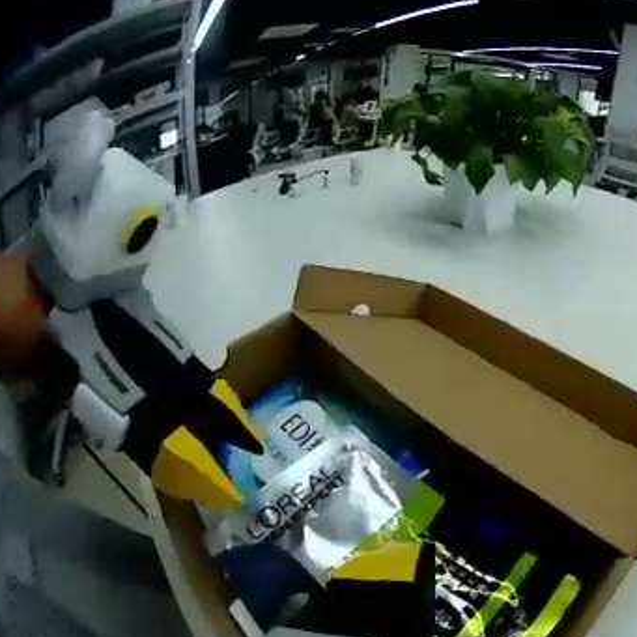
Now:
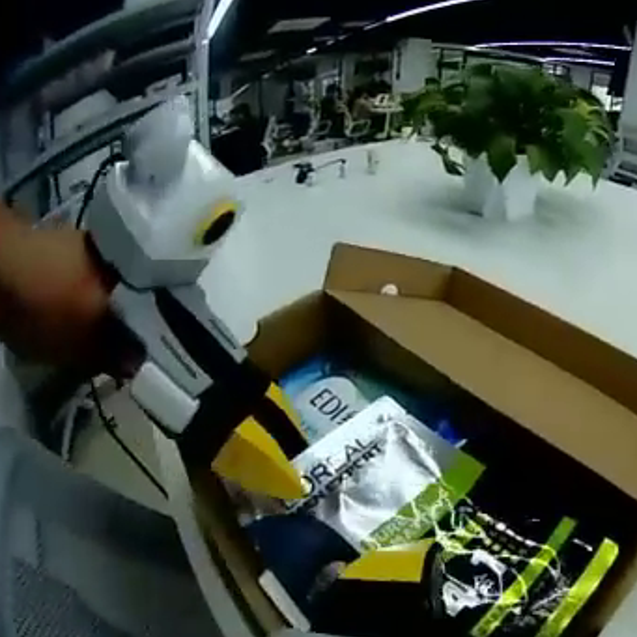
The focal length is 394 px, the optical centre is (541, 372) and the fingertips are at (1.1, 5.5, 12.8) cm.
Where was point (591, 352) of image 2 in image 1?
[565, 371]
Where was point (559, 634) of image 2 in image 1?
out of view
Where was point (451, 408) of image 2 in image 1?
[414, 437]
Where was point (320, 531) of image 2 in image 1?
[285, 562]
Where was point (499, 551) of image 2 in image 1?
[459, 585]
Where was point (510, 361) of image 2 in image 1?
[484, 381]
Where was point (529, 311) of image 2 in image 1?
[503, 329]
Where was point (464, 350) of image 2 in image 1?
[433, 372]
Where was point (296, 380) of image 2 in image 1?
[269, 403]
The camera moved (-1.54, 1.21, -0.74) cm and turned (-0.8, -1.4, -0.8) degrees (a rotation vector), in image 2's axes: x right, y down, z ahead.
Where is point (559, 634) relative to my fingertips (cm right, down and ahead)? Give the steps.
Match in image 1: out of view, so can't triangulate
Estimated depth: about 13.3 cm
Right of the camera: about 0.7 cm
Down from the camera: about 10.5 cm
Offset = (right, down, depth) - fingertips = (0.7, 10.5, 13.3) - (1.1, 5.5, 12.8) = (-0.4, 5.0, 0.5) cm
Between the fingers? no
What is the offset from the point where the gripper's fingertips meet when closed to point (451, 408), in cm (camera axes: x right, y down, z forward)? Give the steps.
Match in image 1: (414, 437)
Lens distortion: too large to triangulate
Estimated depth: about 22.7 cm
Right of the camera = (x - centre x) * depth / focal length = (451 - 541) * 22.7 / 394 = -5.2 cm
Down from the camera = (y - centre y) * depth / focal length = (408 - 372) * 22.7 / 394 = 2.1 cm
Offset = (right, down, depth) - fingertips = (-5.2, 2.1, 22.7) - (1.1, 5.5, 12.8) = (-6.3, -3.4, 9.9) cm
Between the fingers? no
